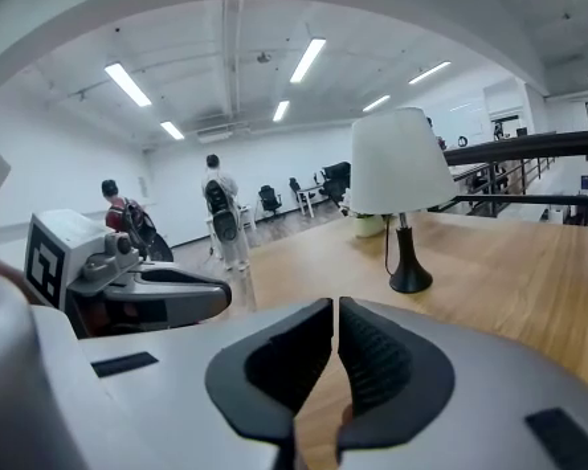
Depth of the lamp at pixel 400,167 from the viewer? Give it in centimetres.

About 26.9 cm.

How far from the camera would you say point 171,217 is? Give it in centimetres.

About 605.1 cm.

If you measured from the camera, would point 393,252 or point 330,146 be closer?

Point 393,252.

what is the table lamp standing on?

the lamp is standing on the wooden tabletop.

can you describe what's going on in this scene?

a gripper is held over a wooden table with a lamp on it, and another gripper-like device with a square marker is off to the left. behind it is a big bright room with white walls and long ceiling lights. two people are standing in the background, and there are some office chairs near the far wall.

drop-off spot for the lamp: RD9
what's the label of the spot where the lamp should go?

RD9

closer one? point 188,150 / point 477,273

Point 477,273.

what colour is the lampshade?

the lampshade is white.

